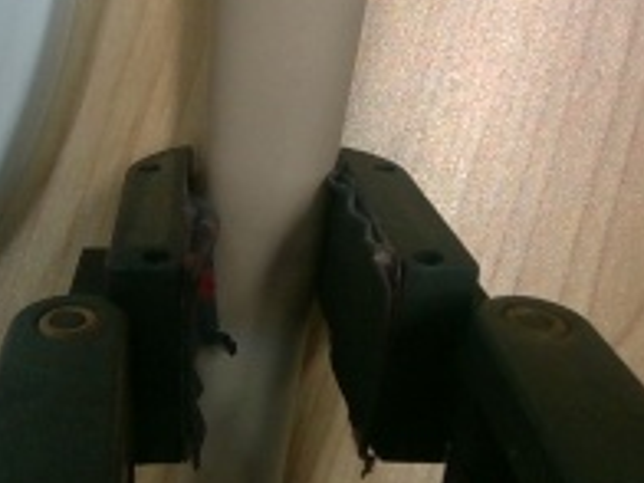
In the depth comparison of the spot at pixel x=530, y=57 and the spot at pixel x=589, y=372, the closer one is the spot at pixel x=589, y=372.
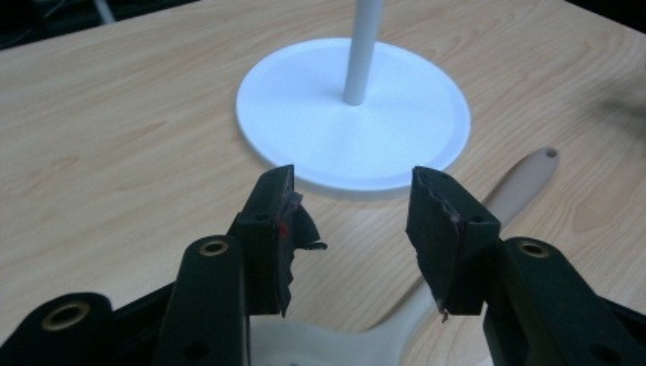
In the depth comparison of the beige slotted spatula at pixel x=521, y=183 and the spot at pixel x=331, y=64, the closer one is the beige slotted spatula at pixel x=521, y=183.
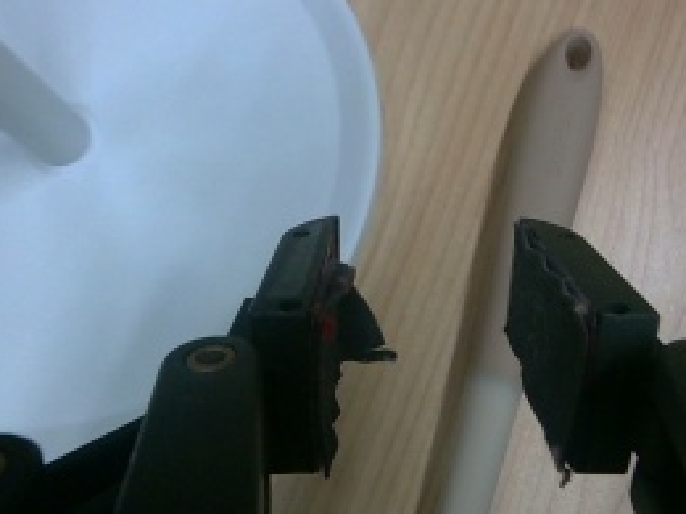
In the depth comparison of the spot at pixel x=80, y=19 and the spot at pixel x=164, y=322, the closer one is the spot at pixel x=164, y=322.
